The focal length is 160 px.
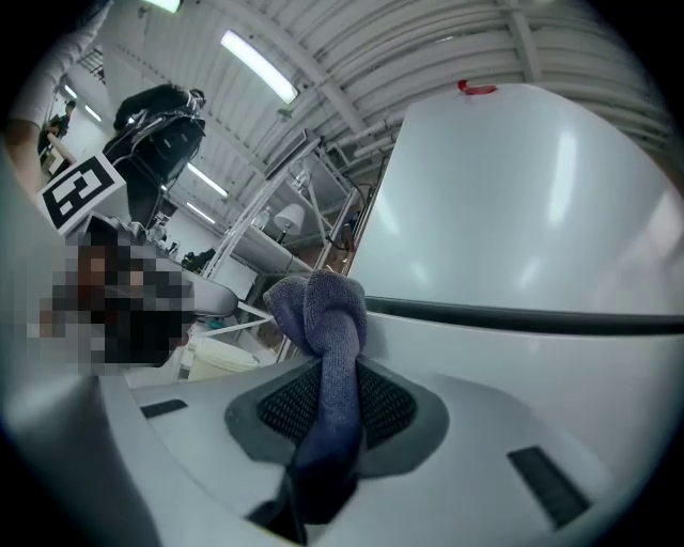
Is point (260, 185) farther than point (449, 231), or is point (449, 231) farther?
point (260, 185)

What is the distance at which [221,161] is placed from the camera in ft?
8.469

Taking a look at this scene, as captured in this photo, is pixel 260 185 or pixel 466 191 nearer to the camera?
pixel 466 191

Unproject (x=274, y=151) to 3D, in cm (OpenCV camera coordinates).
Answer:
(-111.5, -210.6, 220.2)

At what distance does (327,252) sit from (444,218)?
3.610ft

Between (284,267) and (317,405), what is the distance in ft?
4.148

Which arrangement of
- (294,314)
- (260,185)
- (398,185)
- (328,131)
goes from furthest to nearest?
(260,185), (328,131), (398,185), (294,314)

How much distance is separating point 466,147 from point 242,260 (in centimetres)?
180.2

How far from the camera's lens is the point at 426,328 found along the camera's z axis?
0.312ft

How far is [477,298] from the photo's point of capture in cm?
8.3

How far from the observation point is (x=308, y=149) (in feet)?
3.416

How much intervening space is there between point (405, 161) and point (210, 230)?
7.487 m

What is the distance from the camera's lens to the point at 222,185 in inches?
130.56

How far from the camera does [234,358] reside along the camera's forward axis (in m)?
0.549

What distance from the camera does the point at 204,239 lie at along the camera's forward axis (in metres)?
5.037

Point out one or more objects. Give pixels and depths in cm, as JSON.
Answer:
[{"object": "bunched blue-grey fabric cloth", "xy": [321, 321], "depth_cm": 9.9}]

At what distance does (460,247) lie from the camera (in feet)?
0.354

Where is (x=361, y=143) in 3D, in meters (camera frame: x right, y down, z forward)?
(0.240, -1.517, 1.533)
